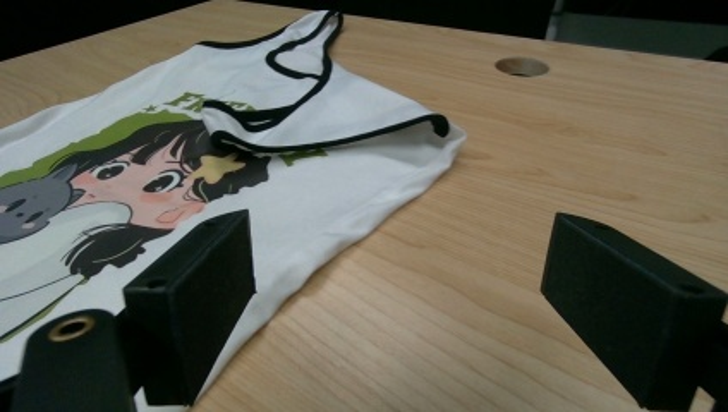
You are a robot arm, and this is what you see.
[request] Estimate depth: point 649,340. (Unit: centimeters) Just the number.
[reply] 6.7
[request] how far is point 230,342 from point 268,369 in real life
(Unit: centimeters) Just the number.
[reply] 1.9
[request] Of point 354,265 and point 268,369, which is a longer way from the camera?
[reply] point 354,265
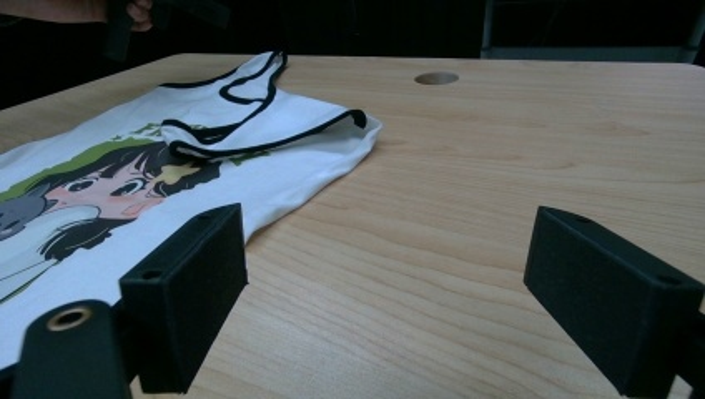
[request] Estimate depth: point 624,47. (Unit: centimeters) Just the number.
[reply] 149.6
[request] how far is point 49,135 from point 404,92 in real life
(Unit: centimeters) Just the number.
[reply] 39.4
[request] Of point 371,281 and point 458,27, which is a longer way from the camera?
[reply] point 458,27
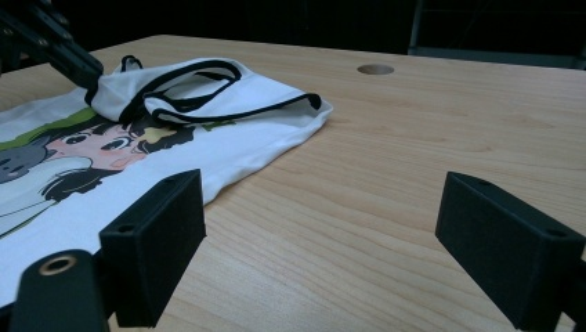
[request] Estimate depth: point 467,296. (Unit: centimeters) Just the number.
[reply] 13.6
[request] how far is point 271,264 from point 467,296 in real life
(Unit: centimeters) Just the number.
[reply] 9.4
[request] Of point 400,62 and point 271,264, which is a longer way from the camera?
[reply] point 400,62
